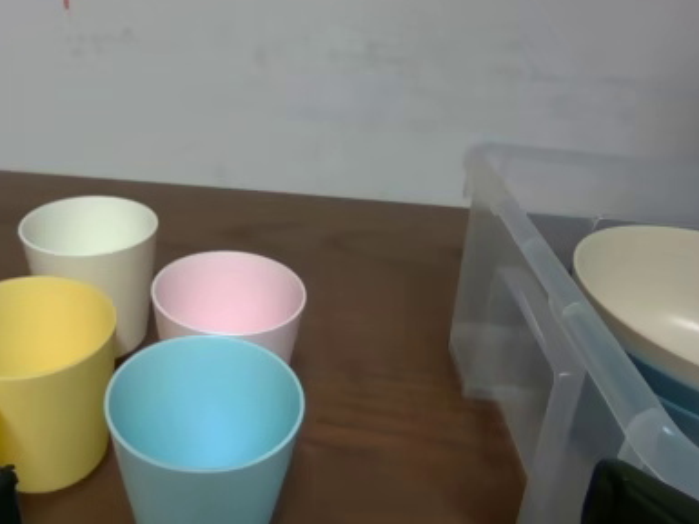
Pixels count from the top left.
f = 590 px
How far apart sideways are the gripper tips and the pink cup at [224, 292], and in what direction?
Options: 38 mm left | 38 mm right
38 mm left
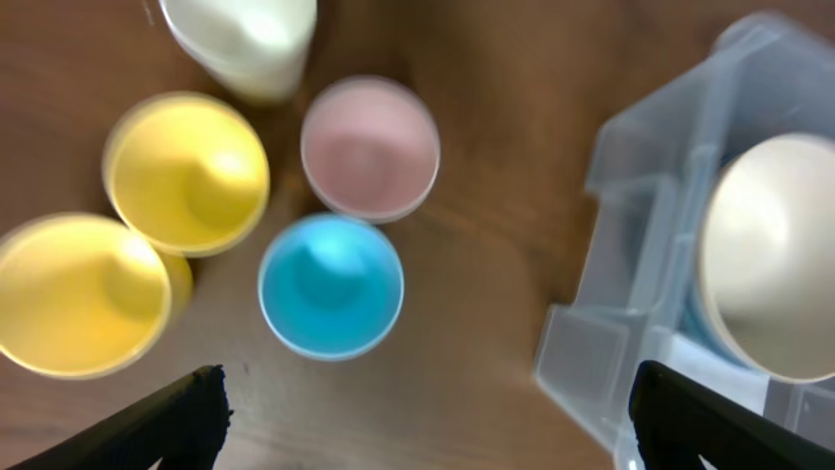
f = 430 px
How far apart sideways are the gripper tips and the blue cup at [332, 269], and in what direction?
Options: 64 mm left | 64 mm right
64 mm left
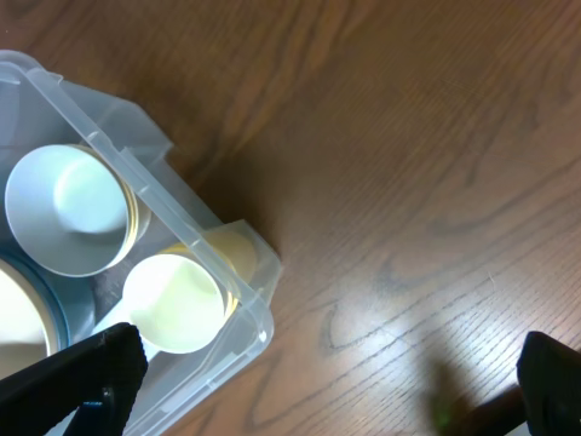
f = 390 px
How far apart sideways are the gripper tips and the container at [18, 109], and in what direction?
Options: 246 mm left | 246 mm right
246 mm left
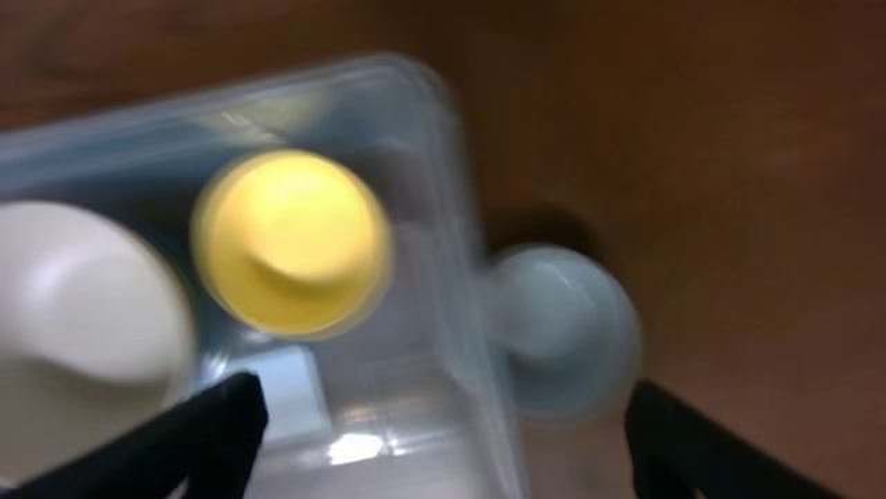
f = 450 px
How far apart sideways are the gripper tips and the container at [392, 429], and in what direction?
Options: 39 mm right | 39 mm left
39 mm left
